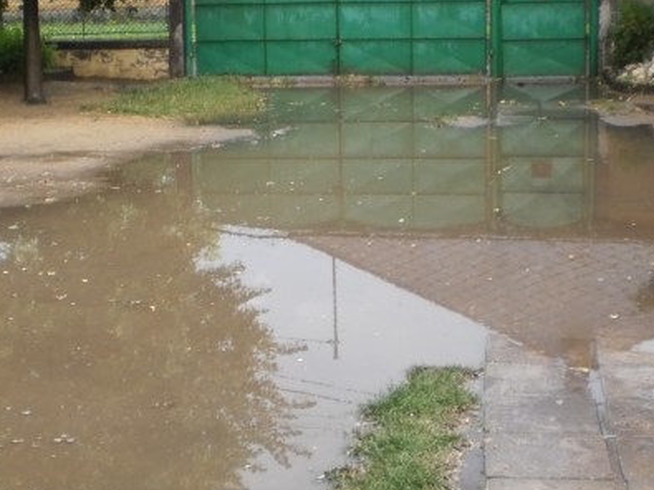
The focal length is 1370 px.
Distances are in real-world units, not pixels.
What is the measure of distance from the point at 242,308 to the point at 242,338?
605mm

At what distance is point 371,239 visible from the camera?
31.9 ft

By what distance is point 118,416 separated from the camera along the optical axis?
614cm

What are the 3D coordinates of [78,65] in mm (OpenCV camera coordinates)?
(-3972, -2872, 21751)

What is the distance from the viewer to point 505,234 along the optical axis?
9.83 metres

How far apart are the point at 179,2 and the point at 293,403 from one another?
15400 millimetres

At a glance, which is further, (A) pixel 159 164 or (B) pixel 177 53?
(B) pixel 177 53

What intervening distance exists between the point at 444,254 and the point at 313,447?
12.0 ft

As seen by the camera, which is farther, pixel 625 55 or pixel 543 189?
pixel 625 55

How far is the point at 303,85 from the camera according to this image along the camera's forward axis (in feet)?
68.4

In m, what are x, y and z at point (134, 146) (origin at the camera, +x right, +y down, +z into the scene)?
(-2.04, -1.05, 14.48)

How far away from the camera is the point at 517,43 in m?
20.8

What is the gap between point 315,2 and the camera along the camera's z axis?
21.0 m

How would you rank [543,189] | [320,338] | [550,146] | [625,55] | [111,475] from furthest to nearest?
[625,55] > [550,146] > [543,189] > [320,338] > [111,475]

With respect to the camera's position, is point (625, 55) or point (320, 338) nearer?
point (320, 338)

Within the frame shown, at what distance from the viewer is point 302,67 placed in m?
21.1

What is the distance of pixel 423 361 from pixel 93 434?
1778mm

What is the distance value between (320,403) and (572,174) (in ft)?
21.3

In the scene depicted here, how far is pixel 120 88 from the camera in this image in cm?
2008

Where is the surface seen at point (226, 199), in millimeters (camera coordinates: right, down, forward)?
(-836, -377, 11310)

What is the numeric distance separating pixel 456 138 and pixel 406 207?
4.09 m

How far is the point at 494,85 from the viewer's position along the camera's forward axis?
2025cm

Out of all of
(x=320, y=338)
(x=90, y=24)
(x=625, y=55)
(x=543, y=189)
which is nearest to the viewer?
(x=320, y=338)
